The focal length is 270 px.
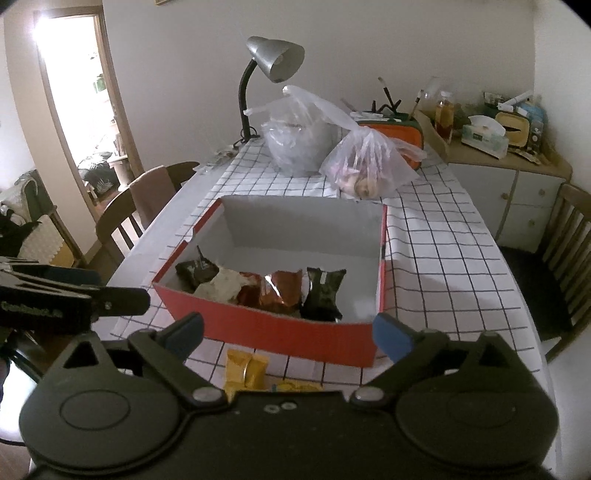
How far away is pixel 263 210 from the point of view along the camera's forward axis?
45.4 centimetres

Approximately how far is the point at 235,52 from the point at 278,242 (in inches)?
32.45

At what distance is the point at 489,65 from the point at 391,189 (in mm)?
824

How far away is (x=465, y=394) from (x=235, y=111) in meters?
1.128

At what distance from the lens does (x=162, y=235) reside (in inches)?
23.14

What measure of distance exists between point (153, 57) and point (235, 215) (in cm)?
95.8

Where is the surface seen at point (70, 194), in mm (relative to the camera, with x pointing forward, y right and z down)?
(1570, -1661, -424)

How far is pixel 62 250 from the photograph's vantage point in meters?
1.425

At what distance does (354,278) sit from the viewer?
42.2 centimetres

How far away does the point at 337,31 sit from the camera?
73.8cm

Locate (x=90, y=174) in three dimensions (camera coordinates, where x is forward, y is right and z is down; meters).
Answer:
(2.560, -2.360, -0.901)

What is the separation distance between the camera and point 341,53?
0.793 metres

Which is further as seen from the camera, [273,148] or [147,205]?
[147,205]

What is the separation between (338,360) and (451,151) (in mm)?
754

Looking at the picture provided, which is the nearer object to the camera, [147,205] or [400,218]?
[400,218]

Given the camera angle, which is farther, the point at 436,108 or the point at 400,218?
the point at 436,108

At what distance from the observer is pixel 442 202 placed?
55.1 cm

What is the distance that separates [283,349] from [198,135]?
1.031 m

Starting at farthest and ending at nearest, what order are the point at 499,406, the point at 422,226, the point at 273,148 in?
1. the point at 273,148
2. the point at 422,226
3. the point at 499,406

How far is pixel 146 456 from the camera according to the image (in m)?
0.034

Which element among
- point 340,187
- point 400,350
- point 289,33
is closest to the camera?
point 400,350

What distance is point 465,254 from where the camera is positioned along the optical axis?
16.76 inches

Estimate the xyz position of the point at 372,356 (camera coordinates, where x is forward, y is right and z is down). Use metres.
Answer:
(0.283, 0.094, 0.120)
